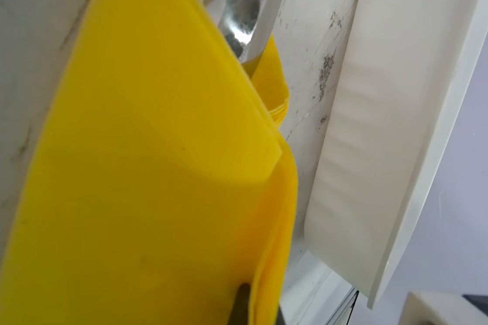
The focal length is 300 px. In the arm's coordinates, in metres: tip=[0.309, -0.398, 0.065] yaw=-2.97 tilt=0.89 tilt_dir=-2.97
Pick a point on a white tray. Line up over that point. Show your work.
White tray: pixel (412, 104)
Where the gripper would land: (170, 238)
Gap right in the picture ≈ 0.122 m
Gap up in the picture ≈ 0.031 m
Picture right, in the arm's axes = (cos(yaw), sin(yaw)) = (cos(-2.97), sin(-2.97)) = (-0.985, -0.171)
Picture up, in the arm's axes = (-sin(yaw), cos(yaw)) = (0.171, -0.985)
Move = gap right × picture right + gap up × picture up = 0.122 × (-0.985, -0.171) + 0.031 × (0.171, -0.985) = (-0.115, -0.051) m
Goal = tip + move = (0.309, -0.398) + (-0.115, -0.051) = (0.194, -0.449) m
Length of the move = √((-0.115)² + (-0.051)²) = 0.126 m
Lined up before moving (within 0.02 m)? 0.126 ≥ 0.02, so no
